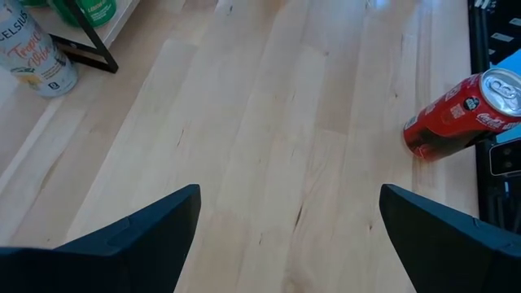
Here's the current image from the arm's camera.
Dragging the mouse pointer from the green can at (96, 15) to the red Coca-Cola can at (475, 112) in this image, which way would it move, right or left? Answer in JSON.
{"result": "right"}
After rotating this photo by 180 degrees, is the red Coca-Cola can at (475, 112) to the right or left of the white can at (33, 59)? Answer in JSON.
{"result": "left"}
